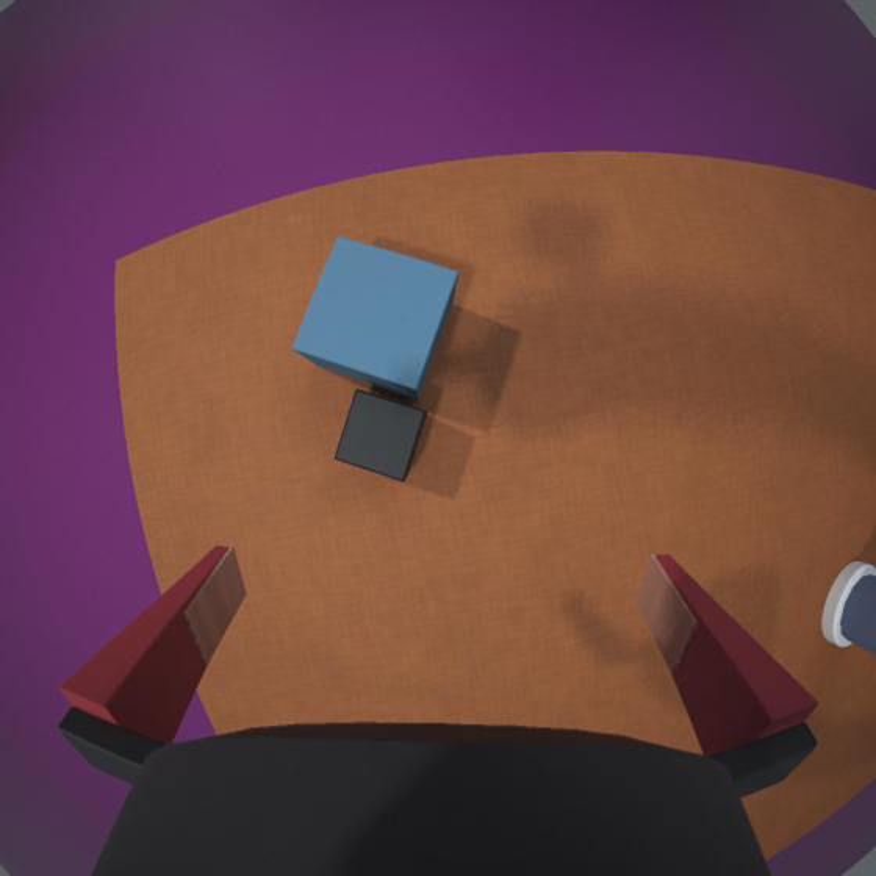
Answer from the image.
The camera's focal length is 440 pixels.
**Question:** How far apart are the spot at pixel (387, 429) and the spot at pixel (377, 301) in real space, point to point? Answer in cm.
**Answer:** 7.0 centimetres

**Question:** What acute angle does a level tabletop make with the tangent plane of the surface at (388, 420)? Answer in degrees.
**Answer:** 0 deg

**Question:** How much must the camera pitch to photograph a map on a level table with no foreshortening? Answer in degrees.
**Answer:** 1 deg

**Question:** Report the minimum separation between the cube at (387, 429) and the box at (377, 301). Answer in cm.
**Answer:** 0.7 centimetres

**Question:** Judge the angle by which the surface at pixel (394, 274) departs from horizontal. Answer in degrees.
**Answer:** 0 deg

